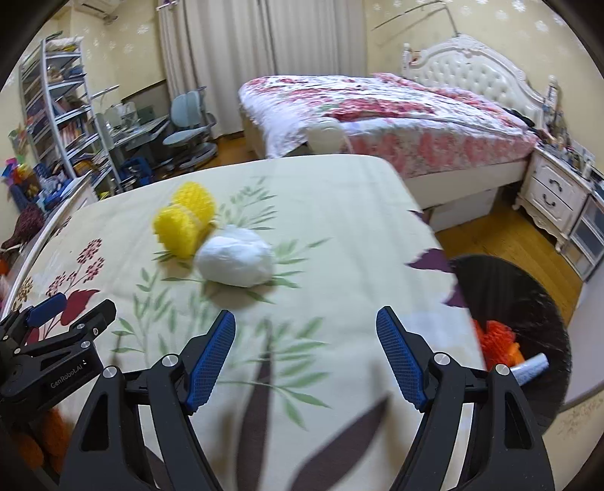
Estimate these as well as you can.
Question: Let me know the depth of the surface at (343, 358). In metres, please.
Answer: Measured from the camera, the surface at (343, 358) is 0.130 metres away.

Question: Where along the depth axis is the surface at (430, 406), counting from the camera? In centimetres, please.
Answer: The surface at (430, 406) is at a depth of 5.6 centimetres.

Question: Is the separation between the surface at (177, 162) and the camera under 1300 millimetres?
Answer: no

